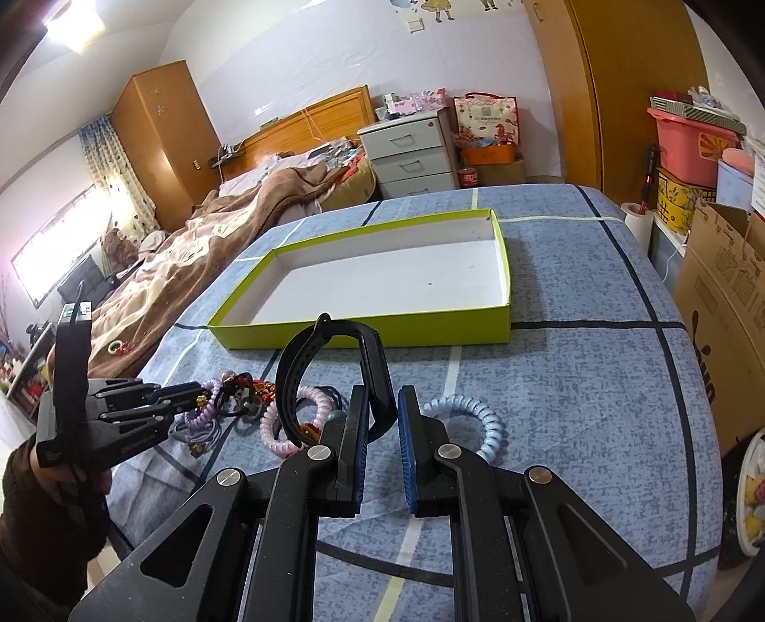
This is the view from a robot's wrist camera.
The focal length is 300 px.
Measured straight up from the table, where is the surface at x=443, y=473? approx. 7.1 cm
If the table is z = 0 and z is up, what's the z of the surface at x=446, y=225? approx. 1.7 cm
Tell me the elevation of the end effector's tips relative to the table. approx. 4.4 cm
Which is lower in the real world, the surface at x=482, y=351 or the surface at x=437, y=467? the surface at x=482, y=351
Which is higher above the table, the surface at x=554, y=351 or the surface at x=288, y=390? the surface at x=288, y=390
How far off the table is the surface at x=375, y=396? approx. 5.6 cm
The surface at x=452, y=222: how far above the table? approx. 2.0 cm
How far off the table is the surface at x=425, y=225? approx. 2.0 cm
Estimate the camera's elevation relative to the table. approx. 15.3 cm
